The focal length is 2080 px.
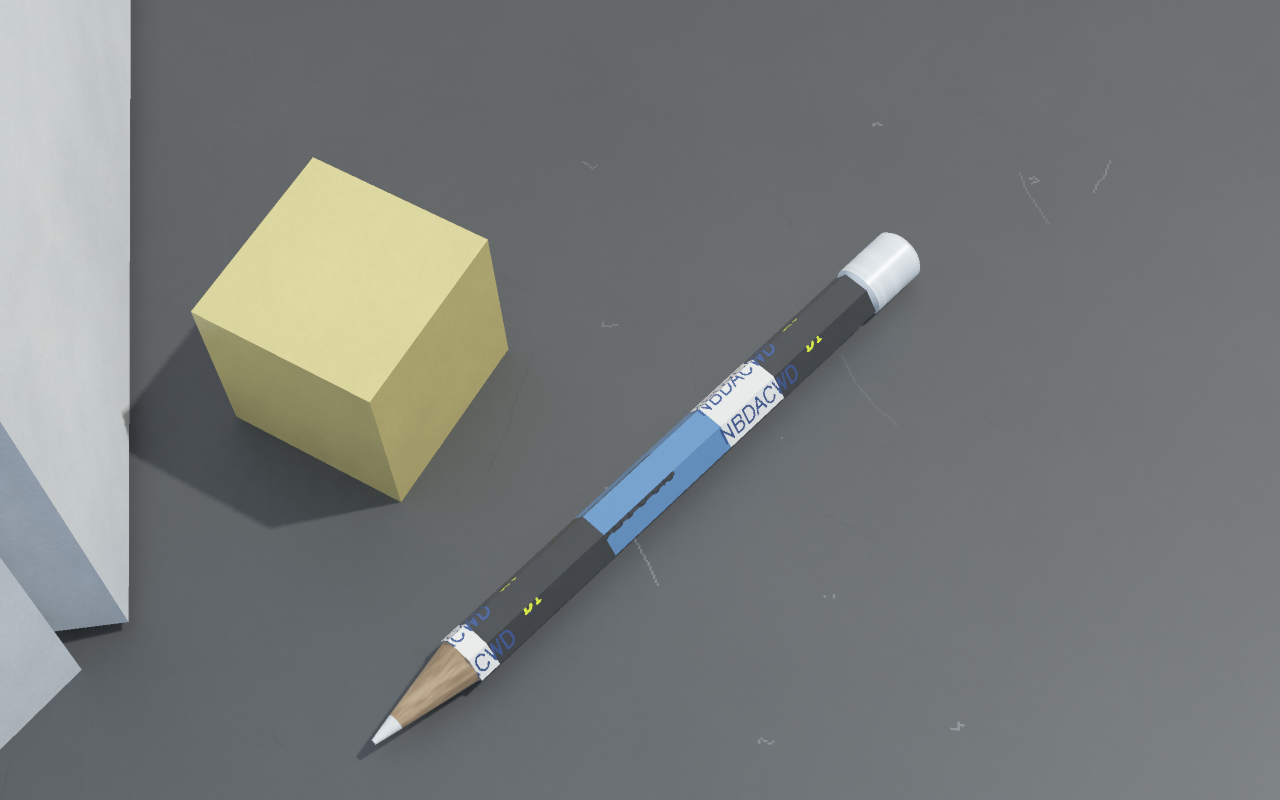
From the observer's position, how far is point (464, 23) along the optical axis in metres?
0.445

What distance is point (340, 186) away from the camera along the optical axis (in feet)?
1.240

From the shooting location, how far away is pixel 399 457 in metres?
0.378

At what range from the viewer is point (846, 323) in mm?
395

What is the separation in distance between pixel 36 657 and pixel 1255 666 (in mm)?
213

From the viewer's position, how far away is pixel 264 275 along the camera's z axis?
1.211ft

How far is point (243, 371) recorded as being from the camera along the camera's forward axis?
1.235ft

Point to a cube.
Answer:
(355, 327)

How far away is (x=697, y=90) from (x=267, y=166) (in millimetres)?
90

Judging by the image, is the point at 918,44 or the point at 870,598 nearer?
the point at 870,598

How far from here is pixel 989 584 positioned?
37.5 centimetres

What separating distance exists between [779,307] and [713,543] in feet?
0.173

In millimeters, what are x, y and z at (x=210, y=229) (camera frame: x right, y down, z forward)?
(-87, -35, 421)

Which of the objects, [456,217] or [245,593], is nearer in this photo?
[245,593]

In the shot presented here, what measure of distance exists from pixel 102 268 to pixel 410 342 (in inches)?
2.72

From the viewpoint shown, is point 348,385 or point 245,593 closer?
point 348,385

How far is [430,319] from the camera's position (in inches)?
14.31

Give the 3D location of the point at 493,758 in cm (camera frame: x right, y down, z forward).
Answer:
(-2.6, 6.3, 36.3)
